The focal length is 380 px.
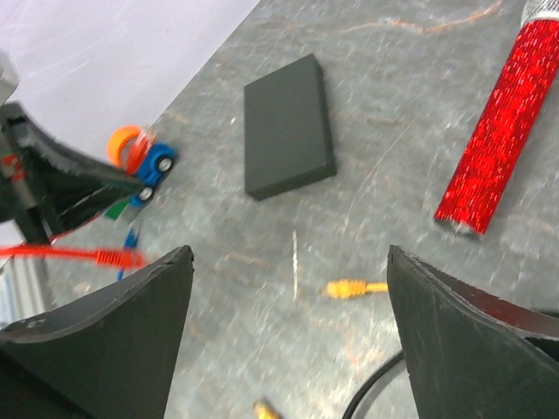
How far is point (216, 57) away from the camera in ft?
1.937

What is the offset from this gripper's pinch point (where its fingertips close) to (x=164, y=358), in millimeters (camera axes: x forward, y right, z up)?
(-33, -39, -28)

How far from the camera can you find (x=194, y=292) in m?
0.429

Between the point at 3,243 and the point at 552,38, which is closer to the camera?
the point at 552,38

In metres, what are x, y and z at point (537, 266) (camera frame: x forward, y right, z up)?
(0.268, 0.189, -0.042)

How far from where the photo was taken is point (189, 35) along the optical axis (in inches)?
24.83

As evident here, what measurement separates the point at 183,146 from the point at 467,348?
1.682 feet

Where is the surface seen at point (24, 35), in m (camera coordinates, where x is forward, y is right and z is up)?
(0.514, -0.342, 0.234)

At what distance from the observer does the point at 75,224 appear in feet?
1.066

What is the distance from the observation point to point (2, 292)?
2.135 feet

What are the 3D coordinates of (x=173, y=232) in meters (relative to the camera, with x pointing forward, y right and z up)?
(0.486, -0.135, -0.030)

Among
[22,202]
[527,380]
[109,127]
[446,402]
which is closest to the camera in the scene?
[527,380]

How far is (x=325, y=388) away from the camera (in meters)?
0.314

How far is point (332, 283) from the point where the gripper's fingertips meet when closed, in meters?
0.208

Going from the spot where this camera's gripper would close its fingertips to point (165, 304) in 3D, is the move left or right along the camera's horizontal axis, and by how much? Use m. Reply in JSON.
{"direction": "left", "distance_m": 0.039}

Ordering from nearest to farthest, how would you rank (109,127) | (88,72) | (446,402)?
1. (446,402)
2. (88,72)
3. (109,127)

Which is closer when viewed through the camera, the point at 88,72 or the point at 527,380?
the point at 527,380

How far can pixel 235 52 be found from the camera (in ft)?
1.859

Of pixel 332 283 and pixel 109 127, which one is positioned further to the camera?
pixel 109 127

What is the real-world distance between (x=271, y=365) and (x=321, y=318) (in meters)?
0.065

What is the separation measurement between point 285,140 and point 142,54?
1.134ft

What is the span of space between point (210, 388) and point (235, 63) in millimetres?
432

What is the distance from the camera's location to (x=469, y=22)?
376 mm

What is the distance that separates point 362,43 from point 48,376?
0.461 m

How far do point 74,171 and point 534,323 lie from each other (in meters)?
0.309

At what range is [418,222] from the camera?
1.069 feet

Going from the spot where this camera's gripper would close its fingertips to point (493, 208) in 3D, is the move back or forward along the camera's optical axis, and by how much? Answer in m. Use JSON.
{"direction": "forward", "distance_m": 0.128}
